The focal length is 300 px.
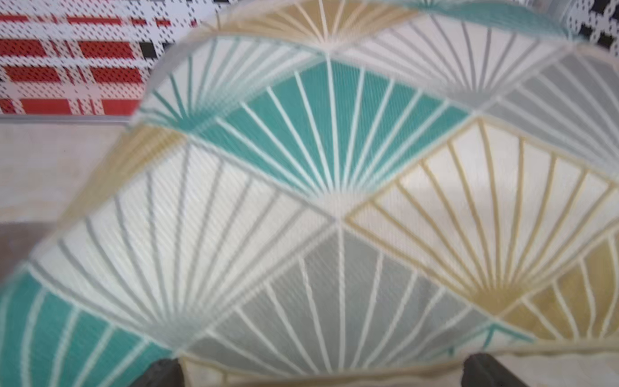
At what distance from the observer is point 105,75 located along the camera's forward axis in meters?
0.463

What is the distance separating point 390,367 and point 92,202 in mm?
146

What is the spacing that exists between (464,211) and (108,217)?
145mm

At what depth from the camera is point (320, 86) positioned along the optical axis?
0.145 m

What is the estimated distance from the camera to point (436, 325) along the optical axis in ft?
0.393

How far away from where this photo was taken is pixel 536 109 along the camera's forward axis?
0.442ft

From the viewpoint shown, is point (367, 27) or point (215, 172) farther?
point (367, 27)

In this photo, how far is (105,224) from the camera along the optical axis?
125 mm

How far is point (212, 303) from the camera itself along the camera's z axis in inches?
4.57

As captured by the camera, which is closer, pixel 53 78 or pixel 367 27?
pixel 367 27

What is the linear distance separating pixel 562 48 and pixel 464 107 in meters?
0.074

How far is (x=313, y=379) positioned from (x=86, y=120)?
483 millimetres

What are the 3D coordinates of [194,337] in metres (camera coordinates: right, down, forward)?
(-0.044, 0.052, 0.116)

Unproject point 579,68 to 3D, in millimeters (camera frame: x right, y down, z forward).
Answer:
(133, -57, 147)

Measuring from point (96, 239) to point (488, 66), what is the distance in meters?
0.190

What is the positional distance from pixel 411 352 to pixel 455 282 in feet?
0.110

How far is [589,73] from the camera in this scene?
14.5 cm

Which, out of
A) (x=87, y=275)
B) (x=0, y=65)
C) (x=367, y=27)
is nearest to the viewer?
(x=87, y=275)

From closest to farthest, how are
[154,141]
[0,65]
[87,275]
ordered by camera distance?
1. [87,275]
2. [154,141]
3. [0,65]

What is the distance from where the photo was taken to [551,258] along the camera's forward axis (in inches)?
4.63

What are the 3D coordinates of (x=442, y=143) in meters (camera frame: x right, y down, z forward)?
(0.057, -0.020, 0.129)

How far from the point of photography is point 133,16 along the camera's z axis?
415mm
